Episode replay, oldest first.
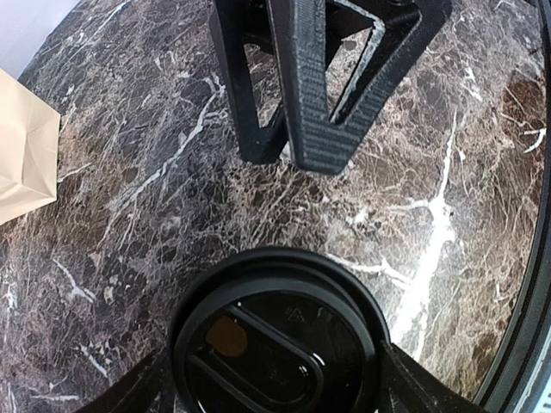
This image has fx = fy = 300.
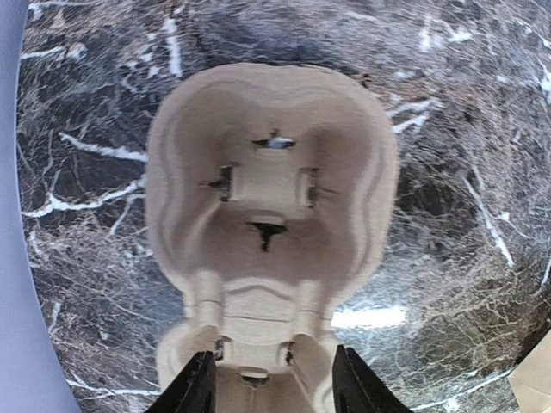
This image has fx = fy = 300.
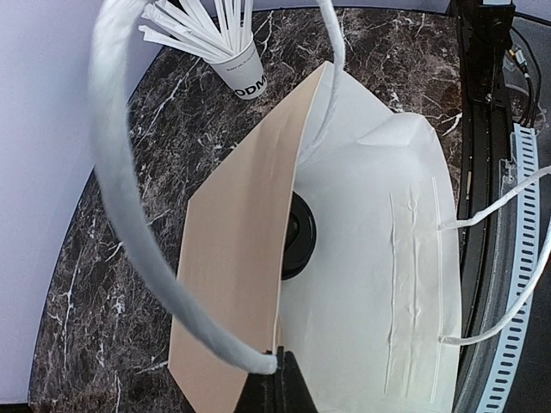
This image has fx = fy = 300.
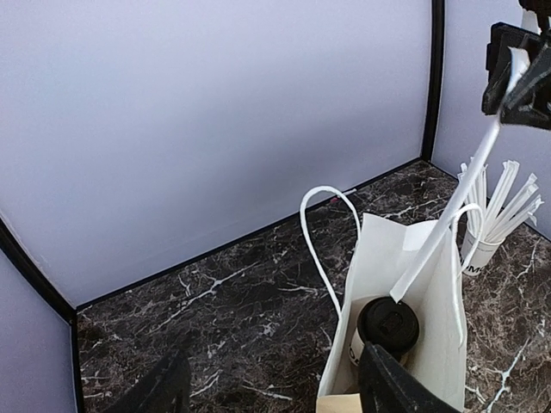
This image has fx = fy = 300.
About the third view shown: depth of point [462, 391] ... 249 mm.
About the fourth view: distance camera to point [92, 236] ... 553 mm.
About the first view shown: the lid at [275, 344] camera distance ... 87 mm.
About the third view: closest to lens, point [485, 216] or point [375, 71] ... Point [485, 216].
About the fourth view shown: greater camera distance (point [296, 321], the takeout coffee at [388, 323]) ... Point [296, 321].
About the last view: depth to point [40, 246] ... 500 mm.
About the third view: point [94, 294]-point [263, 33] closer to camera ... Point [94, 294].
